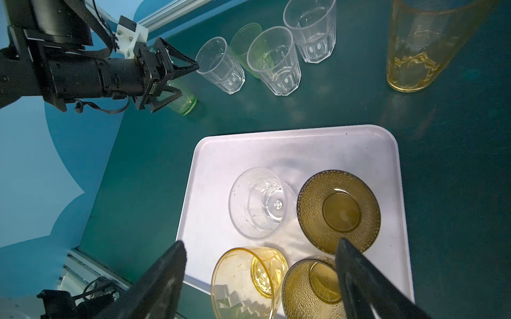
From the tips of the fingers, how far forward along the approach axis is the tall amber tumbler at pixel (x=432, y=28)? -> about 14.2 cm
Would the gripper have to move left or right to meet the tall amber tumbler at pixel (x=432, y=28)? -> right
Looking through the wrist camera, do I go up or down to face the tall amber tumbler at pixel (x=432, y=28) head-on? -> up
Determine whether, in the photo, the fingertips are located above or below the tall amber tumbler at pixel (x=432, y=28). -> below
